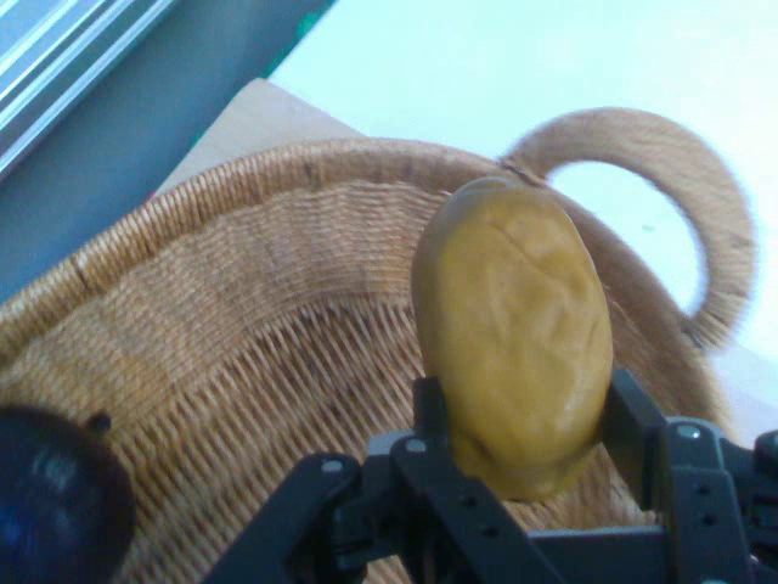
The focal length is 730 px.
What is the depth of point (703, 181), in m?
0.248
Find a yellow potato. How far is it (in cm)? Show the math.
Pixel: (511, 330)
Edges: (480, 179), (551, 497)
Span in the image = √((551 − 480)² + (497 − 179)²) = 326 px
Physical span ≈ 8.0 cm
Distance from the camera = focal length × physical span / span in the image = 730 × 8.0 / 326 = 17.9 cm
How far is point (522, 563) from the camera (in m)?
0.095
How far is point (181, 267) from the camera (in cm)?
30.8
